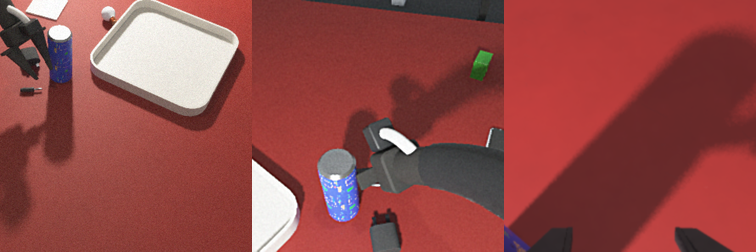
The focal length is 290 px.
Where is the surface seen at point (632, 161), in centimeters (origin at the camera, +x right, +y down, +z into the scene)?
(0.1, 2.1, 17.7)

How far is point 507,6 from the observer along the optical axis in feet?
0.90

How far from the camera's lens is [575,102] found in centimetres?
20.3

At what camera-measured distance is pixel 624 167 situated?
174mm

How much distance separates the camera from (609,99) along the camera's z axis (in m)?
0.20

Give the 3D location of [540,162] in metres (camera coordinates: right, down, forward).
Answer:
(-0.055, 0.023, 0.175)

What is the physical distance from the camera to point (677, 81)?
8.42 inches

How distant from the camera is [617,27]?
251 mm

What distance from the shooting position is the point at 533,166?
0.570 feet

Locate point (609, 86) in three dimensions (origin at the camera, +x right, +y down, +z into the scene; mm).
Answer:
(-15, -29, 212)

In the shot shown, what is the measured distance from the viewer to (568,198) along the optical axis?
0.16 meters

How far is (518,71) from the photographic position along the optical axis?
0.22 metres
